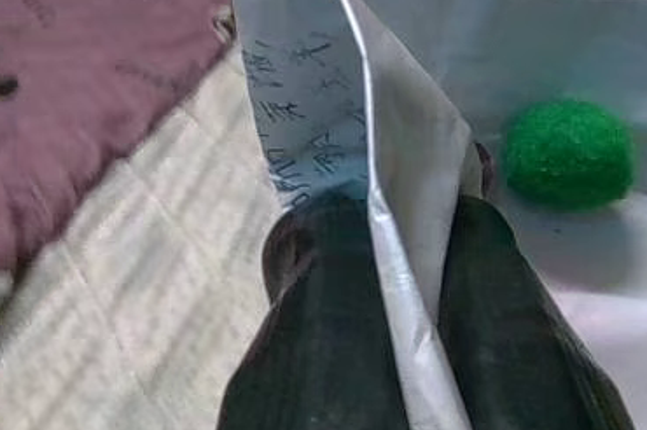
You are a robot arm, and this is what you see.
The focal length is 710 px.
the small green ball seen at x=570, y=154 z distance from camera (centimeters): 11.0
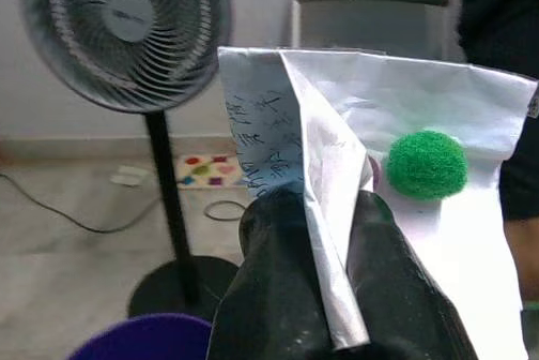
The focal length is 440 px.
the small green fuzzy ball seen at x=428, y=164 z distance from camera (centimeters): 10.7
